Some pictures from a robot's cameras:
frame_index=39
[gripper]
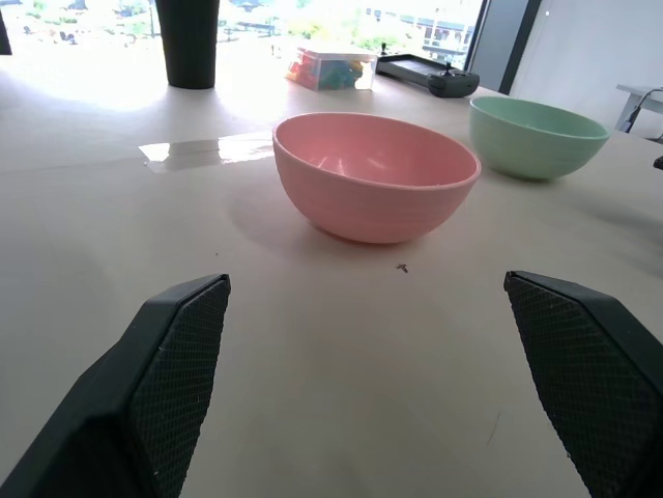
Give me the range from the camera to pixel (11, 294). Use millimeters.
Pixel (11, 294) sits about 180 millimeters away.
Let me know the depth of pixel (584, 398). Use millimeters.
Roughly 72 millimeters from the viewpoint.
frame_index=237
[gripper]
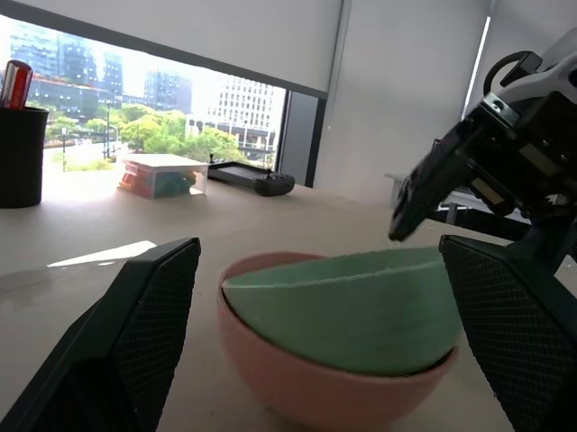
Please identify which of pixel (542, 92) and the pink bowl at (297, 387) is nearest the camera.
I'd say the pink bowl at (297, 387).
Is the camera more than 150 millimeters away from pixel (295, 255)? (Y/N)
Y
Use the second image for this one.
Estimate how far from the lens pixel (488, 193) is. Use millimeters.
209 millimeters, roughly.
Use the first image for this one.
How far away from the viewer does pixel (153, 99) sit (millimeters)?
Depth: 455 millimeters.
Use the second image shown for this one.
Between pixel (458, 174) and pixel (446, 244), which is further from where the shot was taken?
Pixel (458, 174) is the more distant one.
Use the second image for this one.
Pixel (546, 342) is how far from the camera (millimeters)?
About 62 millimeters from the camera.
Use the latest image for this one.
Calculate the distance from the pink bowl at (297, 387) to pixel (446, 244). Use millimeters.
Close to 90 millimeters.
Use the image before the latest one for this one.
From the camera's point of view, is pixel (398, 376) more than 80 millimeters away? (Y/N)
Y
